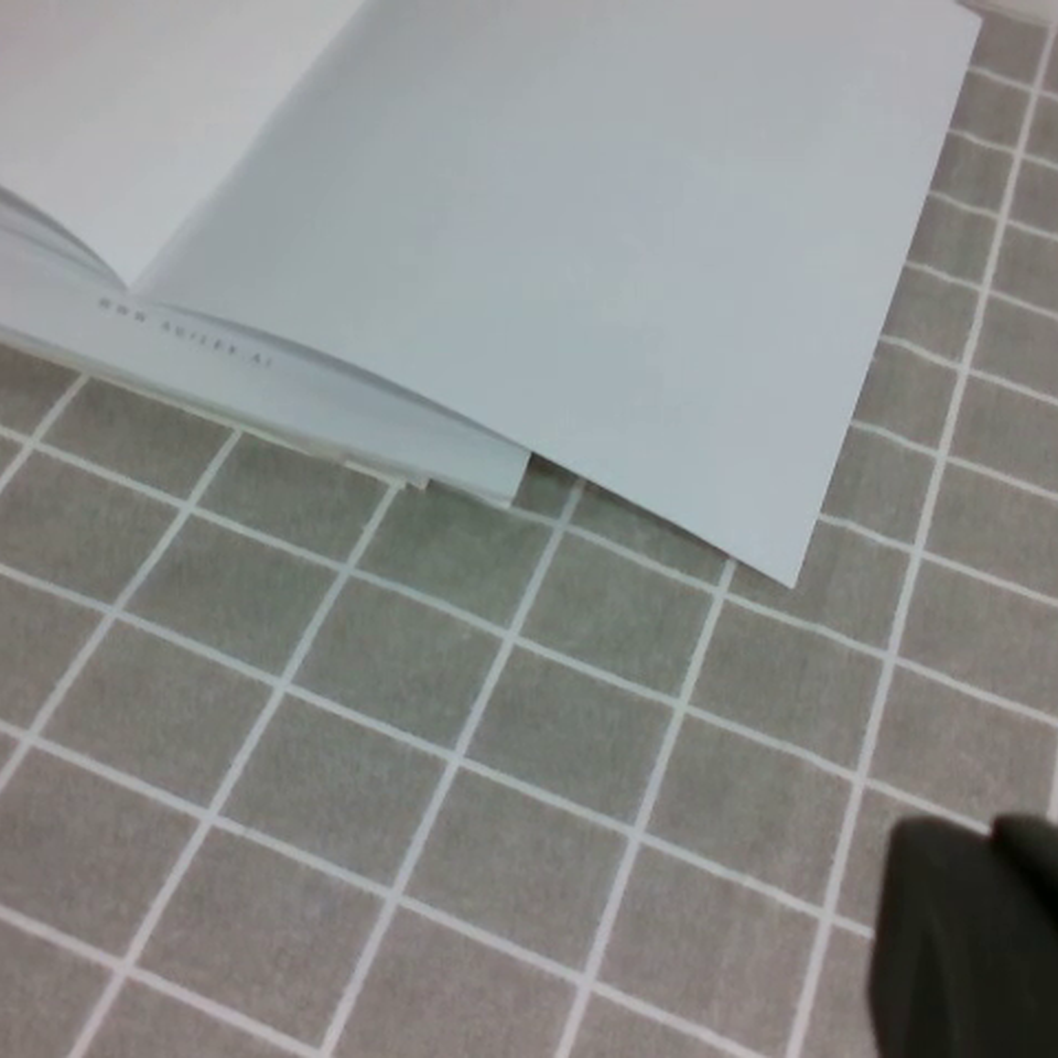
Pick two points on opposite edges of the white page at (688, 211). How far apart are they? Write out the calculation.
True span ≈ 20.3 cm
Edges: (333, 51), (887, 302)
Span in pixels = √((887 − 333)² + (302 − 51)²) = 608 px
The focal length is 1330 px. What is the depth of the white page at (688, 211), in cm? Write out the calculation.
Distance = focal length × true span ÷ span in pixels = 1330 × 20.3 ÷ 608 = 44.4 cm
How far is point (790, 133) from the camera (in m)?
0.46
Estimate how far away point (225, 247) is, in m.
0.40
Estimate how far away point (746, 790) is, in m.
0.34
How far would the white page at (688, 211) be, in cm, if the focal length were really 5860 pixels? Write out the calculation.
Distance = focal length × true span ÷ span in pixels = 5860 × 20.3 ÷ 608 = 195.7 cm
